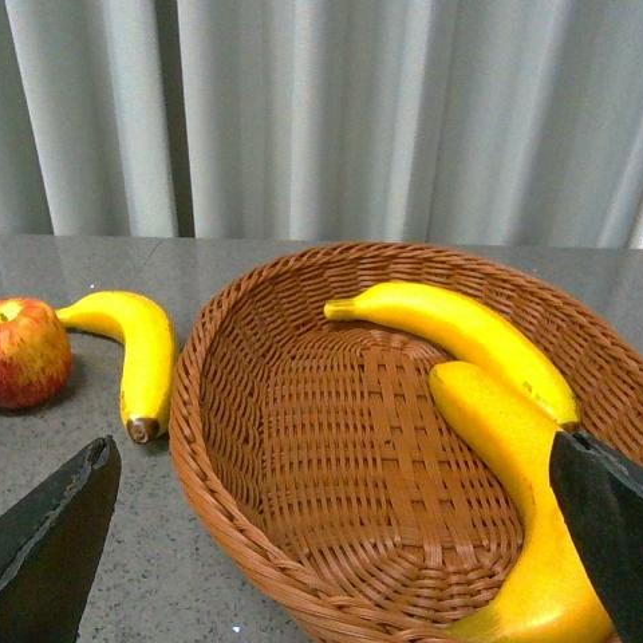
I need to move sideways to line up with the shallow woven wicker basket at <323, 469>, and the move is 18 mm to the right.
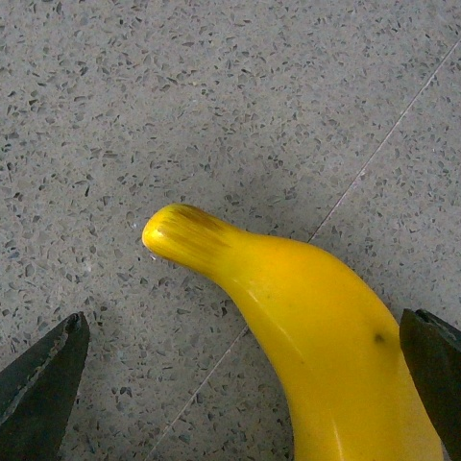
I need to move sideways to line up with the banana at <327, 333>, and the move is 26 mm to the right.
